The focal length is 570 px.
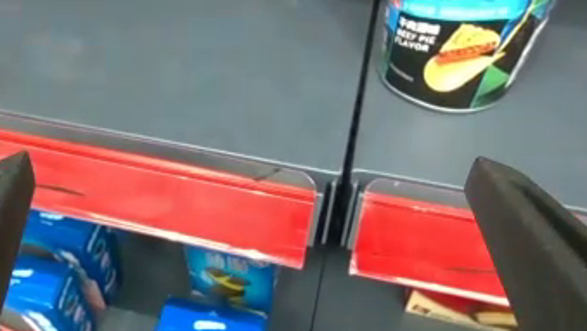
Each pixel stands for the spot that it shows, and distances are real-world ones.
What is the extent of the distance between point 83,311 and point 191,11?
0.386 m

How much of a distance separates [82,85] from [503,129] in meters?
0.214

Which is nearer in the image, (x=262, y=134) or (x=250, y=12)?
(x=262, y=134)

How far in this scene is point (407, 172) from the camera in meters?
0.266

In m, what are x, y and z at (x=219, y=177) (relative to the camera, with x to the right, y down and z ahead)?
(-0.036, 0.006, 0.266)

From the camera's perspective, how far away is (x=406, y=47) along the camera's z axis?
28.1 centimetres

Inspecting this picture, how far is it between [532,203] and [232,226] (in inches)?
7.03

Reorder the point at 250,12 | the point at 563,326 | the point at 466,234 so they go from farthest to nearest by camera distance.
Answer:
the point at 250,12 > the point at 466,234 > the point at 563,326

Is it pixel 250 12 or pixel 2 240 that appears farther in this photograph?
pixel 250 12

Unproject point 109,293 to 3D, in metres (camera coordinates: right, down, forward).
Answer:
(-0.216, 0.150, 0.637)

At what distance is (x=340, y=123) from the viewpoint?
0.937ft

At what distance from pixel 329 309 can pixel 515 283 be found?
0.585 meters

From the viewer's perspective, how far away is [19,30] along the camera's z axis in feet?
1.051

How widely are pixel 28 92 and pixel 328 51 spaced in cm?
16.5

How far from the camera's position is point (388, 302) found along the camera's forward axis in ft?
2.263

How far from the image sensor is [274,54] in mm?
318

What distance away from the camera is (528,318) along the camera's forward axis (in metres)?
0.105

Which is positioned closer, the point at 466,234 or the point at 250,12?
the point at 466,234

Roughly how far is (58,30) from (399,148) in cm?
20.6

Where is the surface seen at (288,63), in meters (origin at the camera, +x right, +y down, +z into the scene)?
(-0.004, -0.055, 0.313)

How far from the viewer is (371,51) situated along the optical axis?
32.6cm

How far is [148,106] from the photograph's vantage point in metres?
0.286

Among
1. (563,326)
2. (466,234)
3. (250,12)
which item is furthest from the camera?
(250,12)
